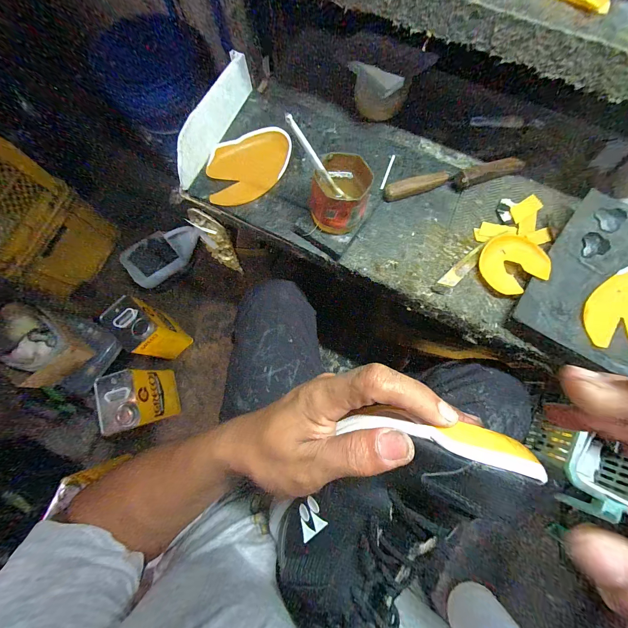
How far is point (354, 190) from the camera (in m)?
0.357
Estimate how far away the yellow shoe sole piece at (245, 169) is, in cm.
43.9
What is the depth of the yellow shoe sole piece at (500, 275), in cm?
39.3
